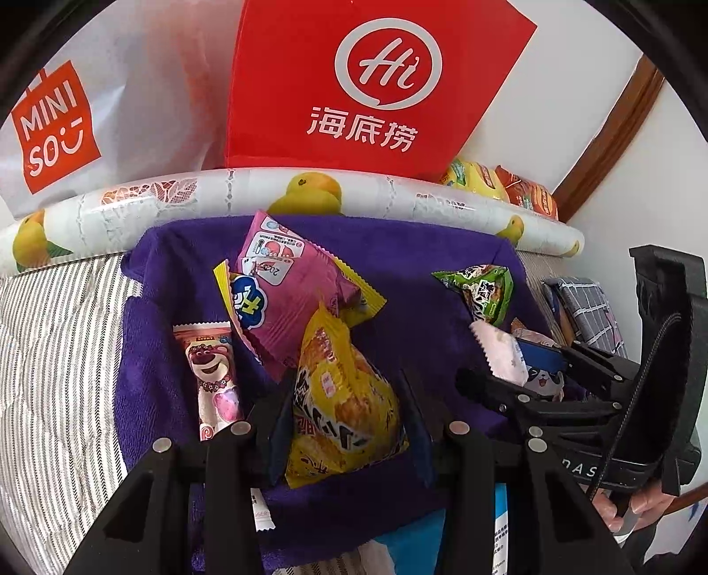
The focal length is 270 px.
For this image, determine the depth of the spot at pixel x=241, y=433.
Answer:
0.072m
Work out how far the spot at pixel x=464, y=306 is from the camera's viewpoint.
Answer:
0.239m
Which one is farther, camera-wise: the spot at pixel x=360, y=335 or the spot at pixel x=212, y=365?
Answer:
the spot at pixel x=360, y=335
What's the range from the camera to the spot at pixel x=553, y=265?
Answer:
0.392m
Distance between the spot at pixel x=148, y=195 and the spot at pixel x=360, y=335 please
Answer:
0.182m
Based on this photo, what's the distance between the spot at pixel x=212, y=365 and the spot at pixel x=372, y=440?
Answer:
0.091m
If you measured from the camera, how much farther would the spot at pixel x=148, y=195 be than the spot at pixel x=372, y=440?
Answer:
0.045m
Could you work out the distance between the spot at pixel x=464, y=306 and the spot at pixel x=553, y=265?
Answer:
0.317m
